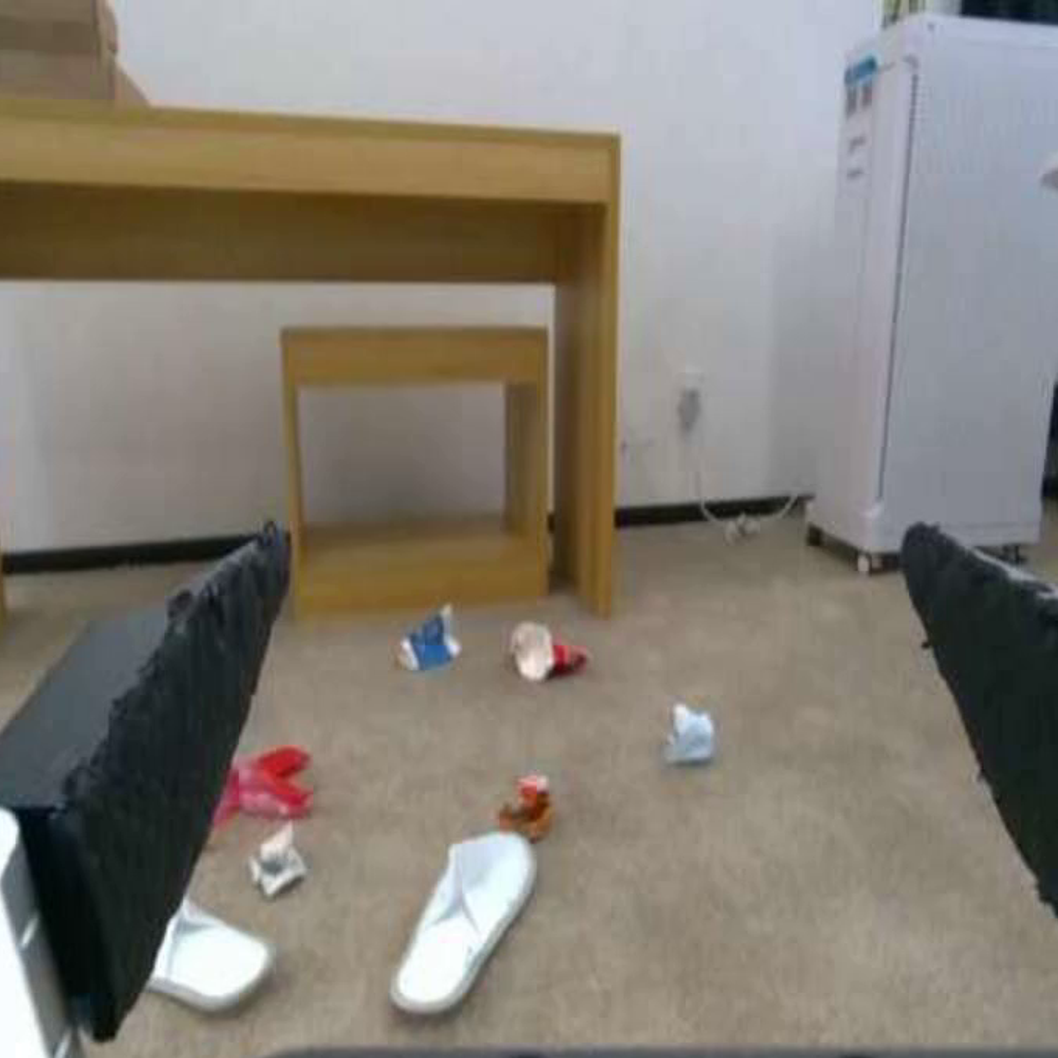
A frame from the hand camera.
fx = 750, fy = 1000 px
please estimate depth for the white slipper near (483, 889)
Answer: 85.8 cm
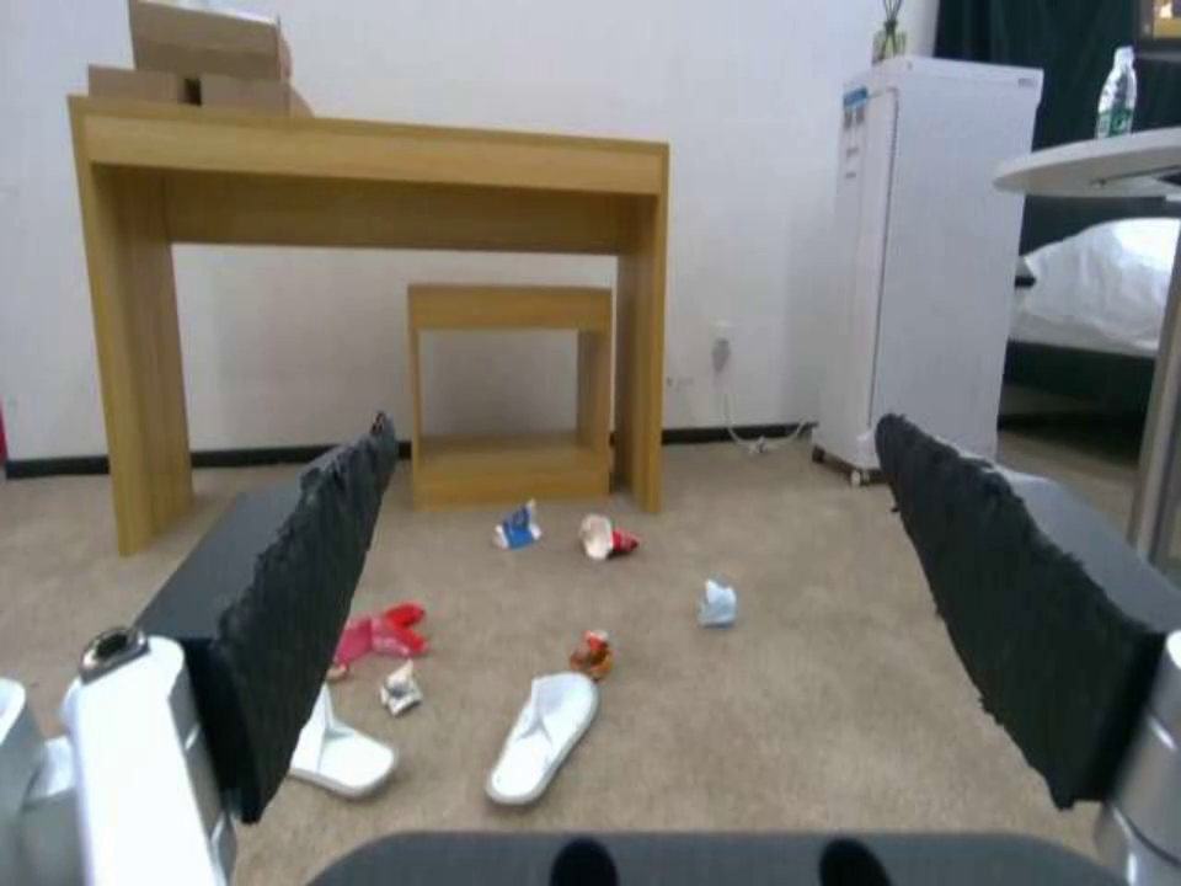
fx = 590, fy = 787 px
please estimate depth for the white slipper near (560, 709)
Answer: 89.6 cm
